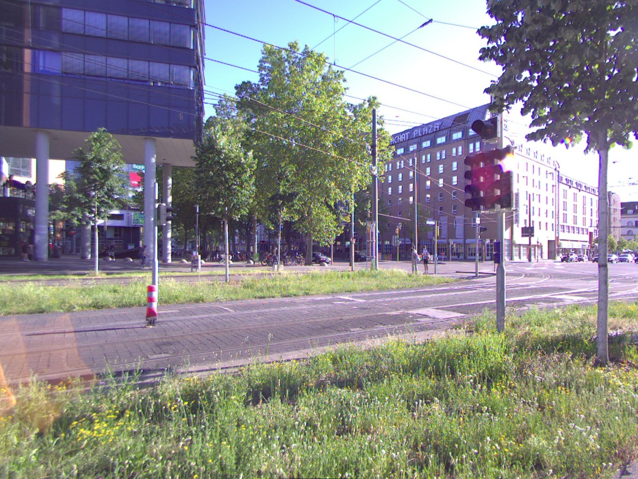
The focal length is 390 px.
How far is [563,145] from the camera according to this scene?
546cm

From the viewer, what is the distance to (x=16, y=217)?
30.6 metres

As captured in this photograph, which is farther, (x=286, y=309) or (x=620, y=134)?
(x=286, y=309)

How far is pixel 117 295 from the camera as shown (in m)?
11.6

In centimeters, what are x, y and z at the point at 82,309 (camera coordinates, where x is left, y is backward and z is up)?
(593, -994, -170)

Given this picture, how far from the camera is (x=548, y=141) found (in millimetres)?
5290

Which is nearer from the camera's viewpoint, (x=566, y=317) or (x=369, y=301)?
(x=566, y=317)

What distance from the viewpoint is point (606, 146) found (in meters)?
4.89

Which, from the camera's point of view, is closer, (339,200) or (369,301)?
(369,301)

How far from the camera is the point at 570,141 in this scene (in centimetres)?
540

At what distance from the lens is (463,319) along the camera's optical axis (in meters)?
8.71

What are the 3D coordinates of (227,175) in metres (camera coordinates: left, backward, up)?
(3.82, -16.55, 2.60)

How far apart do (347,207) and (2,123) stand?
1163 inches

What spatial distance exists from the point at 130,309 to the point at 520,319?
922 cm

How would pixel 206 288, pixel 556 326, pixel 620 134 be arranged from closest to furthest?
pixel 620 134 → pixel 556 326 → pixel 206 288

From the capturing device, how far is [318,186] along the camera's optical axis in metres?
41.6

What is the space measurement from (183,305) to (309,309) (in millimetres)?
3498

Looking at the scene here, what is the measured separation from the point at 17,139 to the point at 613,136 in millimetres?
41016

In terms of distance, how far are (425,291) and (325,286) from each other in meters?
3.79

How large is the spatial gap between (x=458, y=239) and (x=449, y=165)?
48.0ft

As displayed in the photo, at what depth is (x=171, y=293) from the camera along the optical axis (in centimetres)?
1191

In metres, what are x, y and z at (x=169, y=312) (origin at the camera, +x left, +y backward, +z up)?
(3.67, -9.70, -1.72)

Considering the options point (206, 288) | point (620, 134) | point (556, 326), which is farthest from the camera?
point (206, 288)
